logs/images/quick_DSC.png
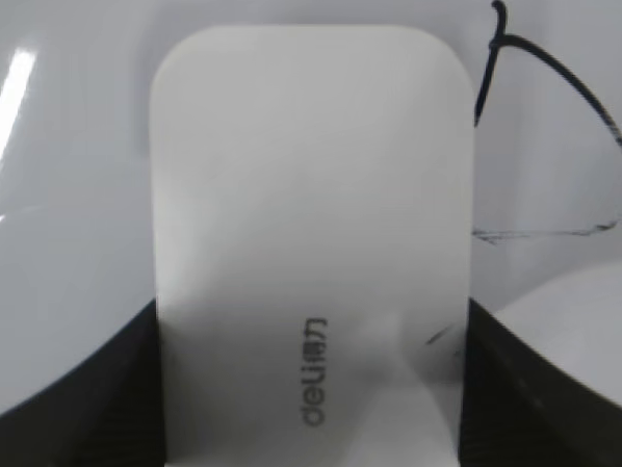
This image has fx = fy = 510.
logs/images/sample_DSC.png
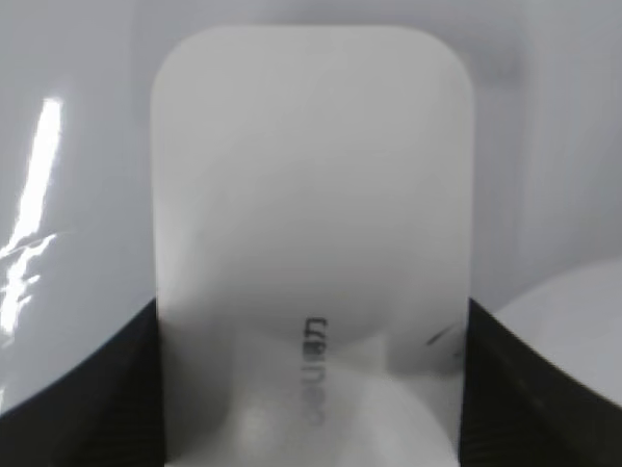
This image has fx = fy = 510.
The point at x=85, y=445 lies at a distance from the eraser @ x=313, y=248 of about five centimetres.
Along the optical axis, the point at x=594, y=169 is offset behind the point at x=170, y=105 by two centimetres.
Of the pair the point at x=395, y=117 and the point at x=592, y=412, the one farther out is the point at x=395, y=117.
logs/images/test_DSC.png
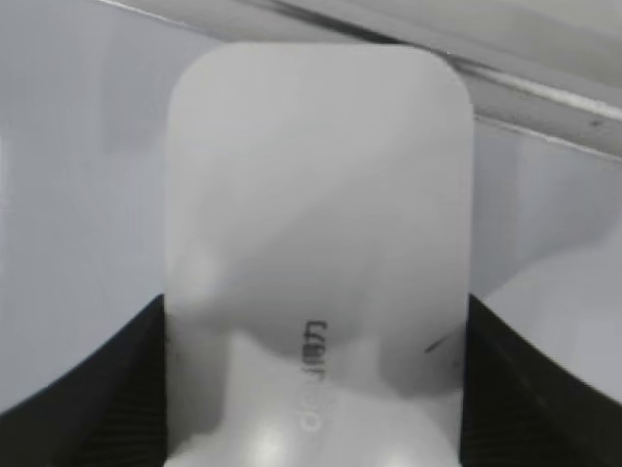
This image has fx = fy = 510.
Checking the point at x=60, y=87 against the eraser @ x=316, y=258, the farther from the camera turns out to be the point at x=60, y=87.
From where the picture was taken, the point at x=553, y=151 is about thirteen centimetres away.
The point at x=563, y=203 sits thirteen centimetres from the camera.
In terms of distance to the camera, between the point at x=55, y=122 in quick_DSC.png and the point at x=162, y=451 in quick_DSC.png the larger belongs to the point at x=55, y=122 in quick_DSC.png.
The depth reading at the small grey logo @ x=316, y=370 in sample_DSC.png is ten centimetres.
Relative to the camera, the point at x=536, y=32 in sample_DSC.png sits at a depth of eleven centimetres.
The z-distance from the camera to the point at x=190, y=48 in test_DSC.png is thirteen centimetres.
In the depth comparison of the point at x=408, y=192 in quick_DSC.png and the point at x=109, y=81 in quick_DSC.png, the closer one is the point at x=408, y=192 in quick_DSC.png.
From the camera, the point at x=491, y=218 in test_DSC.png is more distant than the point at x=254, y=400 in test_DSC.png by three centimetres.
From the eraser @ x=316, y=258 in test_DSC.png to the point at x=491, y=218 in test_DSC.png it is six centimetres.
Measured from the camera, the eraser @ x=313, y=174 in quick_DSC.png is ten centimetres away.
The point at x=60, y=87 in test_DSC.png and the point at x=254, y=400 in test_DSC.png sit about nine centimetres from each other.
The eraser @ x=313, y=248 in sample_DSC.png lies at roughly ten centimetres from the camera.
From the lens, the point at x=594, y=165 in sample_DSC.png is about twelve centimetres away.
